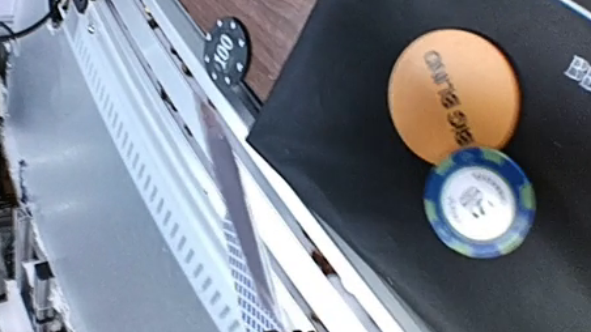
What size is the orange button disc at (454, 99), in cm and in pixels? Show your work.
True span ≈ 4.2 cm
Opposite edges: (438, 30), (466, 147)
Span in the image = √((466 - 438)² + (147 - 30)²) = 120 px
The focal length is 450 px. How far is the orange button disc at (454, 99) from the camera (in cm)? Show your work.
Distance from the camera = focal length · true span / span in the image = 450 · 4.2 / 120 = 15.8 cm
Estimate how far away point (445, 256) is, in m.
0.150
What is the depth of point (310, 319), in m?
0.212
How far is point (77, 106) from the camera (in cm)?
40.9
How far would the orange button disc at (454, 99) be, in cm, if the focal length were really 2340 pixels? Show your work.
Distance from the camera = focal length · true span / span in the image = 2340 · 4.2 / 120 = 81.9 cm
